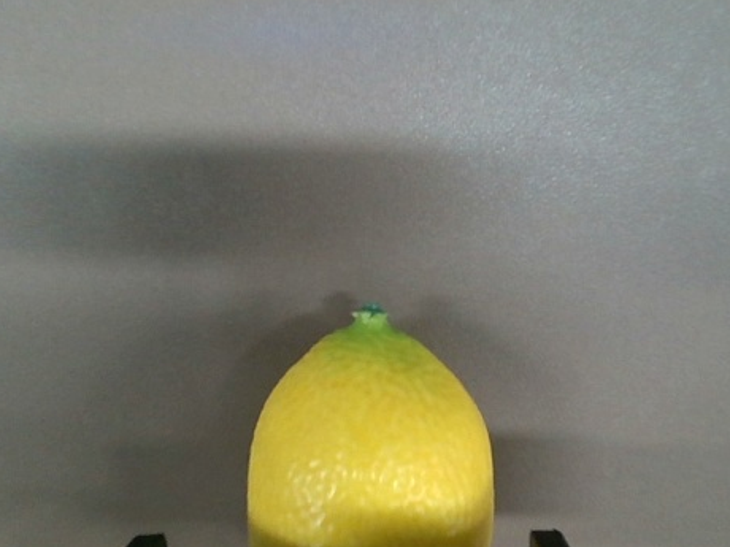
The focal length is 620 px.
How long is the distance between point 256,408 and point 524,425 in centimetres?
8.2

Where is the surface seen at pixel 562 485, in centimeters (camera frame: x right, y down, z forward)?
(6.2, 6.7, 18.6)

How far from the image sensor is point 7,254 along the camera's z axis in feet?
0.599

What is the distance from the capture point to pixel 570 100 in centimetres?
16.6

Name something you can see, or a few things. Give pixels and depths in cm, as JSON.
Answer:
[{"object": "lemon", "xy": [373, 490], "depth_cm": 12.9}]

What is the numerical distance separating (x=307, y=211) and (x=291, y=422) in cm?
6.2

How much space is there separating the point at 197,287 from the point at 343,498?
8.1 centimetres

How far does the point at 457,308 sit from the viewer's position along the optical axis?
0.584 feet

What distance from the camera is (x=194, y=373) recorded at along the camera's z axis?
187 mm

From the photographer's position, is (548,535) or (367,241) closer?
(548,535)

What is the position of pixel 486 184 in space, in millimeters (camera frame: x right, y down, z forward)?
(34, -24, 171)

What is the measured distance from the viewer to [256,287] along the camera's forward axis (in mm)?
180

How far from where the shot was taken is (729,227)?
0.555 feet

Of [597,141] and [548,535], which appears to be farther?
[597,141]

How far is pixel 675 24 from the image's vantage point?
0.527ft

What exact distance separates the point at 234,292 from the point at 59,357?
0.058 m

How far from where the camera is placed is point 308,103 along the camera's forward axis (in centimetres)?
17.0
